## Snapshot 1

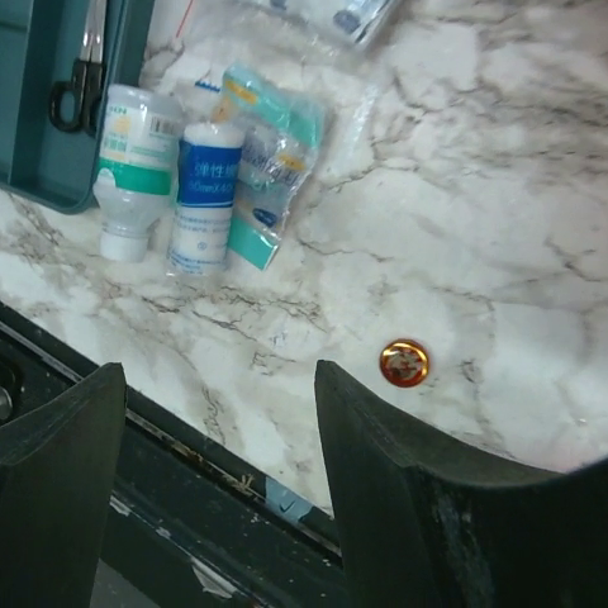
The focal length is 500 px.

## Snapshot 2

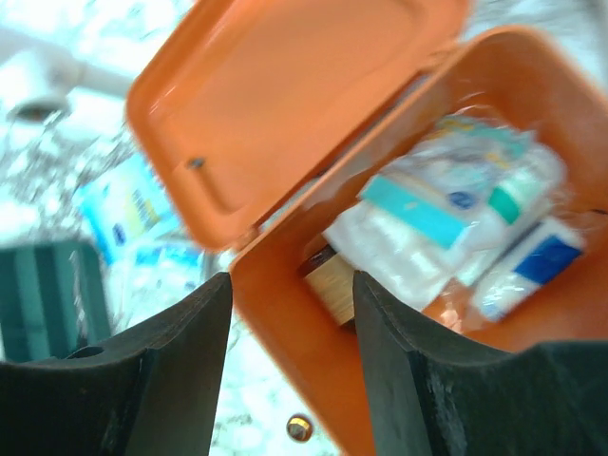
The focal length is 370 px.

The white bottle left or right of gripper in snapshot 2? right
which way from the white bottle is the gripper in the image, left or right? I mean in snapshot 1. right
